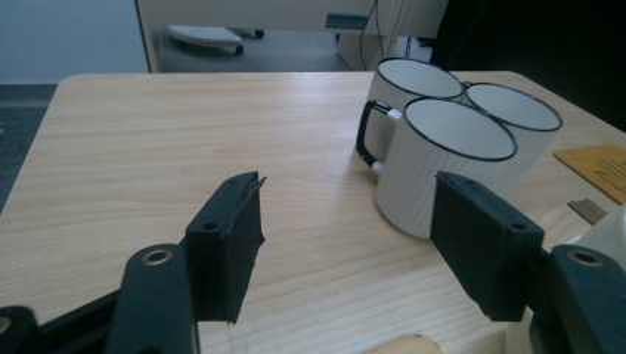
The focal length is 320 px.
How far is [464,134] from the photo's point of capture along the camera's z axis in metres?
0.282

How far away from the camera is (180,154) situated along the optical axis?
317 mm

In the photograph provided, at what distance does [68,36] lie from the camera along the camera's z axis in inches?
46.57

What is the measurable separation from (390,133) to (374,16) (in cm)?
145.4

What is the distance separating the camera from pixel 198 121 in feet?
1.188

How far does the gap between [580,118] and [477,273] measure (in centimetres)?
63.2

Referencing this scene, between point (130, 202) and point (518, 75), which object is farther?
point (518, 75)

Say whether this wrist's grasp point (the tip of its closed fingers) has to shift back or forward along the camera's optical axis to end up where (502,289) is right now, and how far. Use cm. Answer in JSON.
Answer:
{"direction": "back", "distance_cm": 4.4}

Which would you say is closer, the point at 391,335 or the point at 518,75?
the point at 391,335

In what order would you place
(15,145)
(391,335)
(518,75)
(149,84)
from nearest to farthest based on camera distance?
(391,335) < (149,84) < (518,75) < (15,145)

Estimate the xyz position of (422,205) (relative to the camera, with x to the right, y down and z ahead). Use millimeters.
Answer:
(86, 23, 252)

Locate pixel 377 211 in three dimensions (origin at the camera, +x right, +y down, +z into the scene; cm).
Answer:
(5.9, 3.2, 29.9)

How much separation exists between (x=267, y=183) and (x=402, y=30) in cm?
160.7

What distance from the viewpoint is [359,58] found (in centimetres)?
190.3

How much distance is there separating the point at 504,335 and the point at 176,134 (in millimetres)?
340

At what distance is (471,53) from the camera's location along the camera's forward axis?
143.0cm

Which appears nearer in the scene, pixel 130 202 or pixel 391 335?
pixel 391 335

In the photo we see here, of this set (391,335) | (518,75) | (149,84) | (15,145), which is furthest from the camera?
(15,145)

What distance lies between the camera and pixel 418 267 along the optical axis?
0.846 feet

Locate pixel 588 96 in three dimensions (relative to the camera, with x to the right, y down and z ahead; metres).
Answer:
(0.973, -0.285, 1.126)

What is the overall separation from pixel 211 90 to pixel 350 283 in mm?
309

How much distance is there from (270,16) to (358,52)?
0.679m

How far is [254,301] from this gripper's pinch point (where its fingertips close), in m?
0.138

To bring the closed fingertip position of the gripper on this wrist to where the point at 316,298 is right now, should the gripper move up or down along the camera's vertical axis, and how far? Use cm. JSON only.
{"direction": "down", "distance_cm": 7.8}

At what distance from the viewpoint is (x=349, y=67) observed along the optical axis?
6.602ft

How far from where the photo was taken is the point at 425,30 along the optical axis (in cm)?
166.7

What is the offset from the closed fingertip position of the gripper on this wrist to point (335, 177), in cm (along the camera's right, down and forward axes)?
(1.3, -0.7, 21.3)
